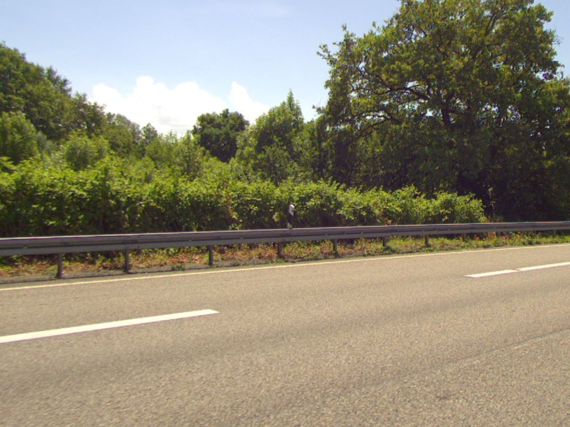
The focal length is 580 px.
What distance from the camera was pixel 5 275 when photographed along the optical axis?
450 inches

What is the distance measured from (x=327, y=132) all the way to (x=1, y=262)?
92.8 feet

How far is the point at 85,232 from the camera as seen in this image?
45.1 feet

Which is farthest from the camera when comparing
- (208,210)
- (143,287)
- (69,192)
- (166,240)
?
(208,210)

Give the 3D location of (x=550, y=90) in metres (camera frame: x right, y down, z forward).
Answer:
(14.89, -6.61, 31.55)

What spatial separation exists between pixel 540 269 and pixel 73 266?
9.91 meters

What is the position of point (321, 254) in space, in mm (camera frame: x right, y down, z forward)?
(950, 1026, 15061)

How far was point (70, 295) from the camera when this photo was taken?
30.4 ft

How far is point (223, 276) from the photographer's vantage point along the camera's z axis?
11.5 metres

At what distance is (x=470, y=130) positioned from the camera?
34.6 metres

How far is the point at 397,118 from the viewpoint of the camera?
37.5 meters

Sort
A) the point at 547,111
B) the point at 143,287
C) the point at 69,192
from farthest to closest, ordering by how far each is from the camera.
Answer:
the point at 547,111, the point at 69,192, the point at 143,287

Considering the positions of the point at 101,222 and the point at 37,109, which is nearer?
the point at 101,222

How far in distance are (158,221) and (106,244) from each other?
400 centimetres

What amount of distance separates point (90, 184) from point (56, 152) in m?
16.8

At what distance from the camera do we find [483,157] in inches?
1158

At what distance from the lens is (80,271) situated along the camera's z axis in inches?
472

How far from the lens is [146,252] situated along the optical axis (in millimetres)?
14238

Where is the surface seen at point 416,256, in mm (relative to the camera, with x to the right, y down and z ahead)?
(3481, 1100, 15232)

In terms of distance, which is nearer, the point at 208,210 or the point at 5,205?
the point at 5,205

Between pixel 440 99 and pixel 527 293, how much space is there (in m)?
27.9

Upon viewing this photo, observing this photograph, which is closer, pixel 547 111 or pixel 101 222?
pixel 101 222

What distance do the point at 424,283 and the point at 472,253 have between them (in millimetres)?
6304
